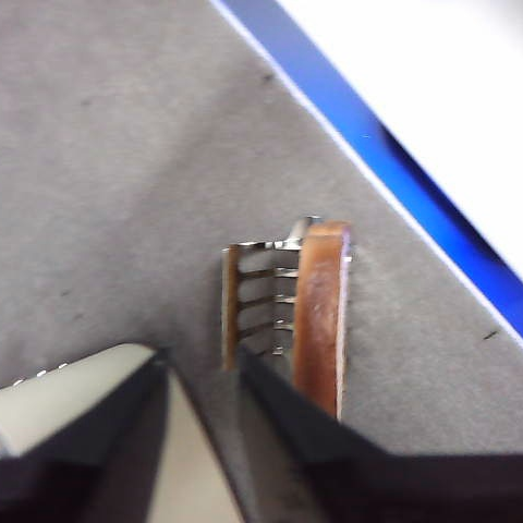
would 100 mm of forward travel leave the gripper short of the bread near (323,316)
Reply YES or NO. -> NO
How far are you from the toaster near (52,402)? Measure from the fingertips. -> 181 mm
how much do we shift the wrist sideways to center the fingers on the bread near (323,316) -> 47 mm right
